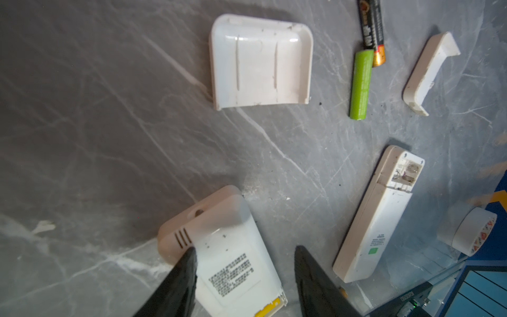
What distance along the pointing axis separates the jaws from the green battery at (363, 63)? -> The fingertips would draw even with the green battery at (363, 63) after a forward move of 6.9 centimeters.
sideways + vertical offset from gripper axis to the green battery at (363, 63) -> In the end effector's frame, pointing the fingers straight at the green battery at (363, 63) calls for a shift of 8.0 centimeters to the right and 8.6 centimeters up.
